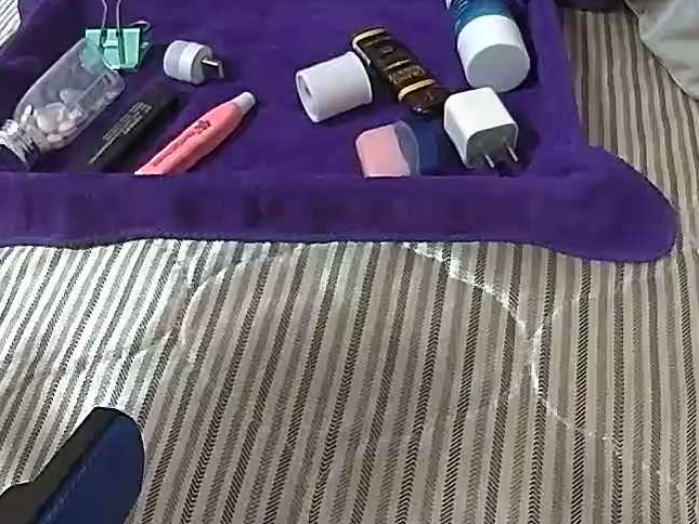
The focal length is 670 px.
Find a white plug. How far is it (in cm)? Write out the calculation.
Position in the image: (482, 127)
Opposite edges: (461, 92), (501, 162)
Size in pixels = sqrt((501 - 461)^2 + (162 - 92)^2) = 81 px
True size: about 4.0 cm
Distance from the camera = focal length * true size / size in pixels = 670 * 4.0 / 81 = 33.1 cm
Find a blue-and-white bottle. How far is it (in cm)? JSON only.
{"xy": [484, 27], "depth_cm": 34.5}
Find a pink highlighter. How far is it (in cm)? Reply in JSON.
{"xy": [197, 133], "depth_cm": 32.4}
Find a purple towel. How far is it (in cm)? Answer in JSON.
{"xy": [262, 212], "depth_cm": 28.7}
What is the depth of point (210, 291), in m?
0.285
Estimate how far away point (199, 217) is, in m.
0.287
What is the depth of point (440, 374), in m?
0.265
